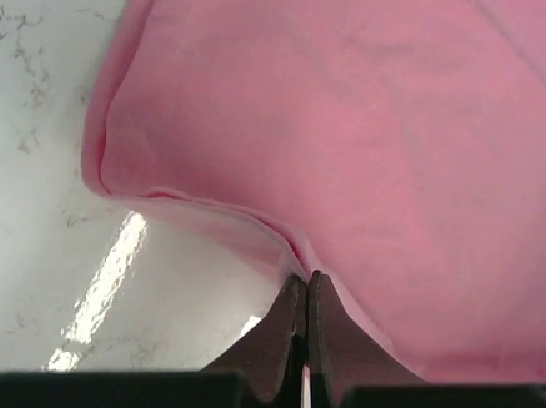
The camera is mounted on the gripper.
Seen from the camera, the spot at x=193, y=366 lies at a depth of 11.5 in.
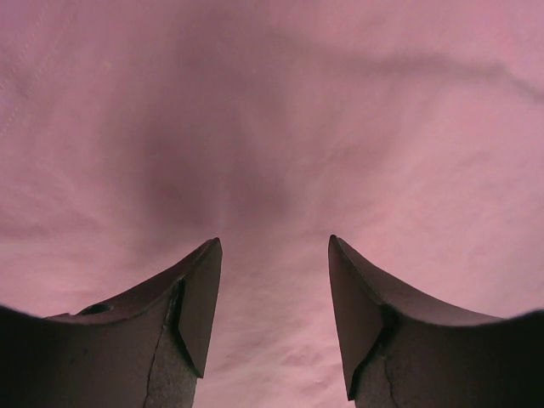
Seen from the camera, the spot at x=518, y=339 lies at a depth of 1.5 in.
